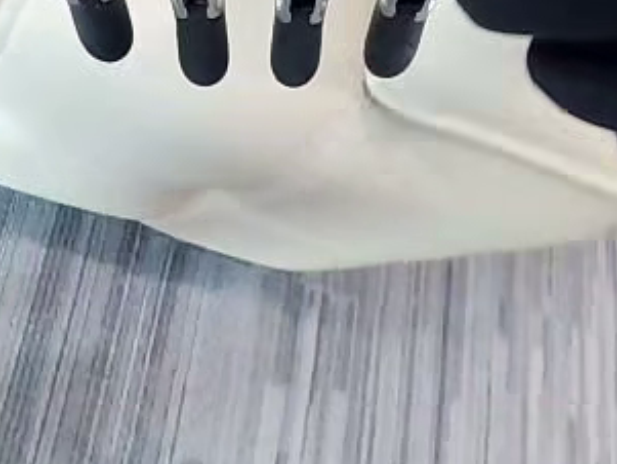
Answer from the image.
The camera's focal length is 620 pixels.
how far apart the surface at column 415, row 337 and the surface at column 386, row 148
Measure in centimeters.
59.8
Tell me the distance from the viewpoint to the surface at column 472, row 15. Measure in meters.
0.066
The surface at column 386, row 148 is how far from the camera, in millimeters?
424
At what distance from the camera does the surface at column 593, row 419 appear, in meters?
1.226
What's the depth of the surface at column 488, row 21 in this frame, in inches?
2.6
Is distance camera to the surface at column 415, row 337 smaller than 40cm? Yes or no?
No.
